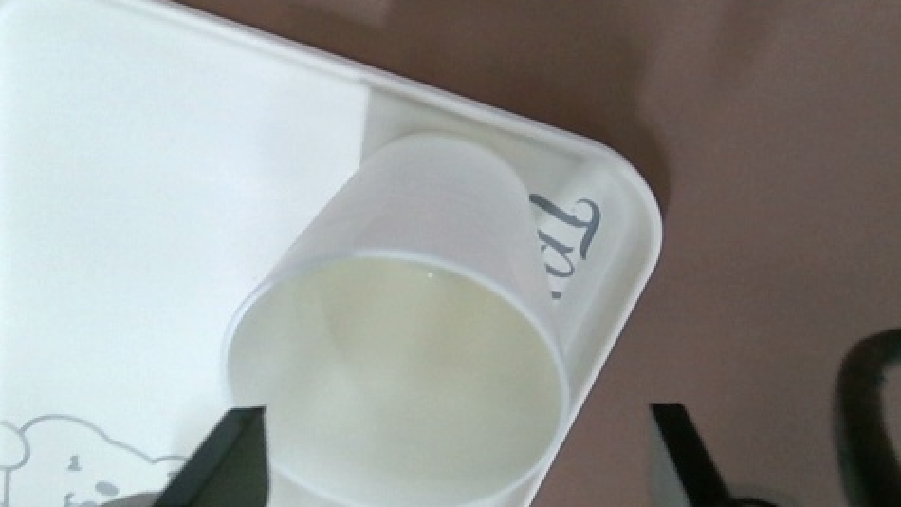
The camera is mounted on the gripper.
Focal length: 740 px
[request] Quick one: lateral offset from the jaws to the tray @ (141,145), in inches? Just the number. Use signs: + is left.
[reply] 4.0
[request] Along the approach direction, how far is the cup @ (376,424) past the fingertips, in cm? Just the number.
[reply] 2.5
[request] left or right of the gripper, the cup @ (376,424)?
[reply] left
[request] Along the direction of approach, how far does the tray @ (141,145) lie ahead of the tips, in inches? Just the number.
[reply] 2.9
